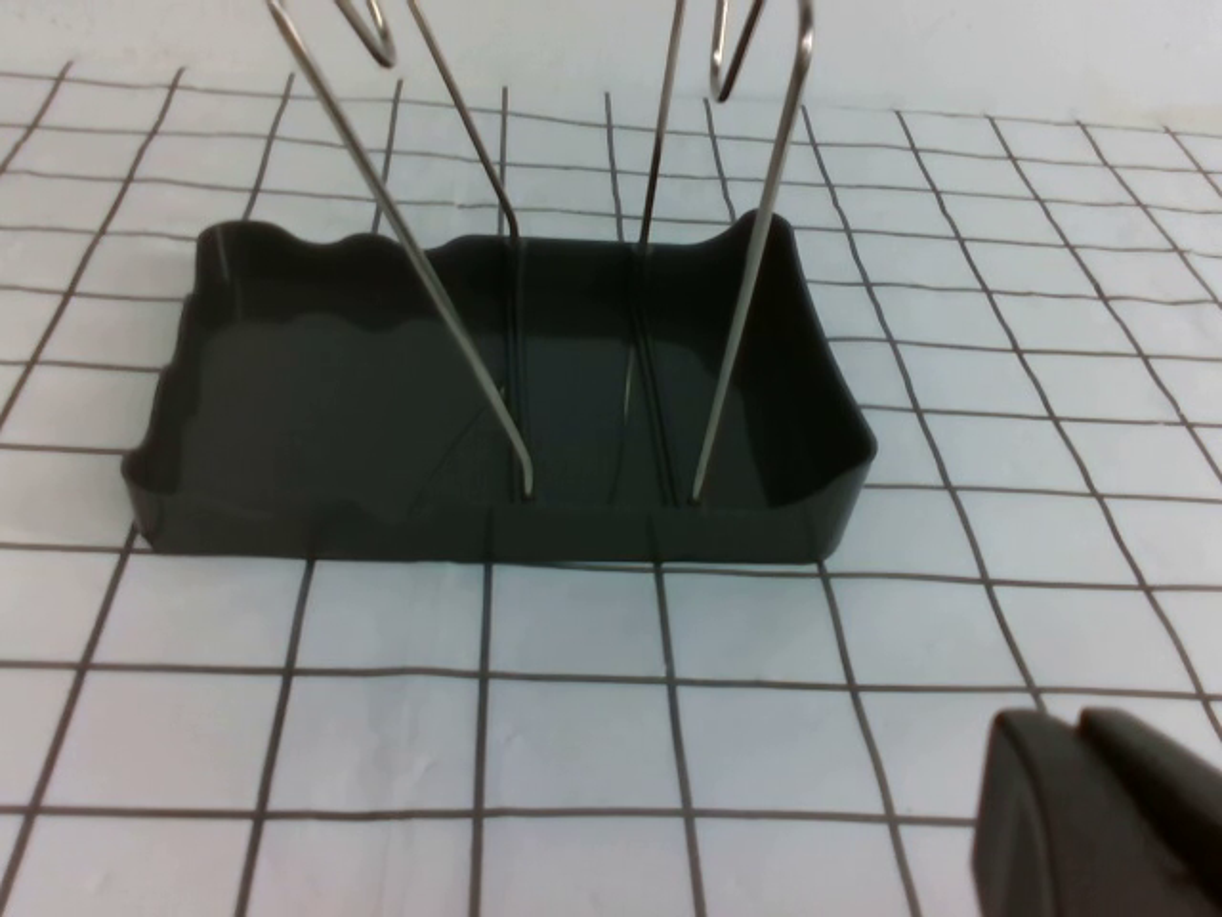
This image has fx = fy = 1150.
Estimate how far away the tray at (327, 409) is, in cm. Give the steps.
Real size ≈ 21.8 cm
Edge pixels: (157, 388), (848, 388)
Size in pixels = 848 − 157 = 691 px
Distance from the camera = focal length × real size / size in pixels = 1150 × 21.8 / 691 = 36.3 cm
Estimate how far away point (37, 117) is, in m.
0.493
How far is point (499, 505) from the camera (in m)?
0.324
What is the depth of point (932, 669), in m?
0.334
